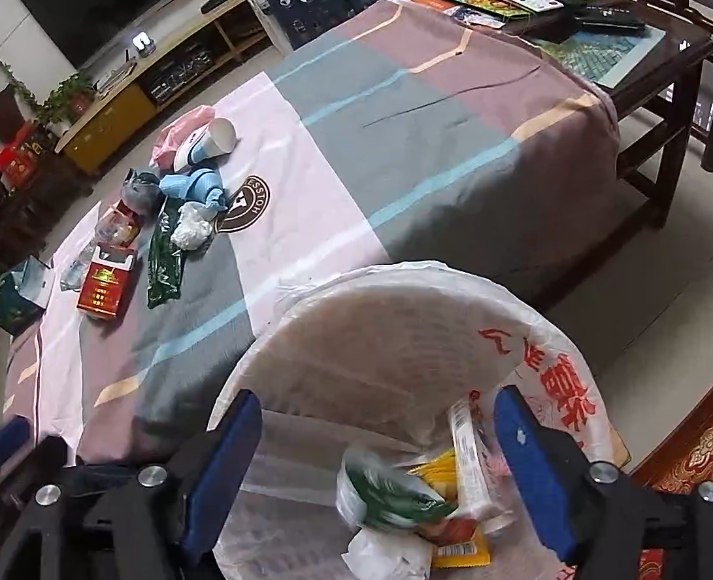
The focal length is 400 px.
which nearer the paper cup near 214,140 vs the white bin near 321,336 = The white bin.
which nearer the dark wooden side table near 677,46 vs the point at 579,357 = The point at 579,357.
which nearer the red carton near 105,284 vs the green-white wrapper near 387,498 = The green-white wrapper.
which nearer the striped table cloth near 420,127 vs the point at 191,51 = The striped table cloth near 420,127.
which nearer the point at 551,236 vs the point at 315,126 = The point at 551,236.
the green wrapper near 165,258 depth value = 416 millimetres.
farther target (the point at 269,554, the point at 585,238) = The point at 585,238.
